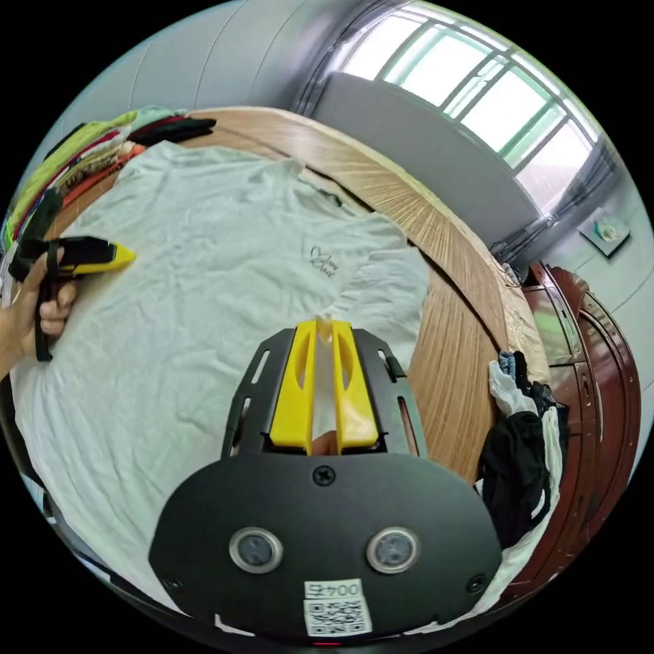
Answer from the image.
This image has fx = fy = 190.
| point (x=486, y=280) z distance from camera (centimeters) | 66.9 |
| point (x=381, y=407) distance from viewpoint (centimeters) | 6.9 |
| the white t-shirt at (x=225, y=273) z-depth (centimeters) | 21.8 |
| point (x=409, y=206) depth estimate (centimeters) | 58.9 |
